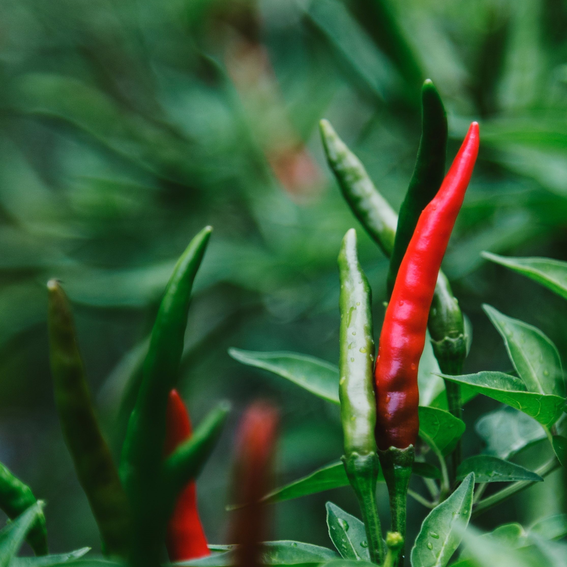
### How much distance separates the camera from the red chili pepper at column 416, row 304? (Unit: inches) Answer in a sentence.
Its depth is about 7.9 inches.

### The red chili pepper at column 416, row 304 from the leaf with water droplet at column 446, row 533, distance? (Unit: inches) Tell me briefly.
Approximately 1.7 inches.

### Quick one: depth of the leaf with water droplet at column 446, row 533? (Unit: inches) Answer in a sentence.
It's about 7.7 inches away.

### Depth to the green chili pepper at column 359, row 389, please. (Unit: inches) Tell me briefly.
About 7.8 inches.

### I'm wondering how far pixel column 374, row 363 is from the green chili pepper at column 359, row 389. (Unit: inches) Answer in a sentence.
It's about 0.3 inches.

### Give the depth of pixel column 362, row 299 relative to the camera. (Unit: inches) Tell me briefly.
Estimated at 8.0 inches.

### How much distance separates the camera from pixel column 374, row 363? (Unit: inches) Tell me briefly.
8.1 inches, roughly.

